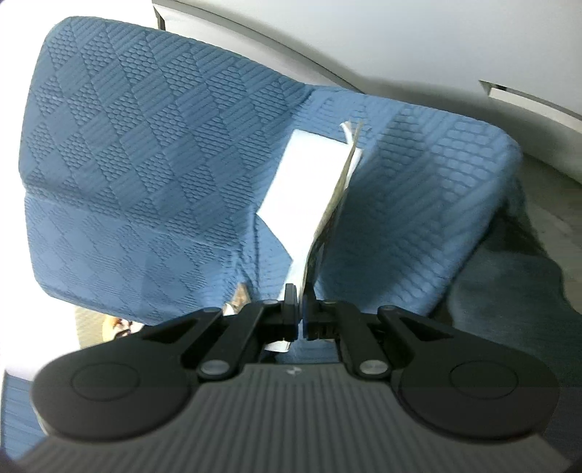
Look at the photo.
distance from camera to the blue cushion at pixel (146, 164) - 41.2 centimetres
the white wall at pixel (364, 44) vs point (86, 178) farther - point (86, 178)
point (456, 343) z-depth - 5.8 centimetres
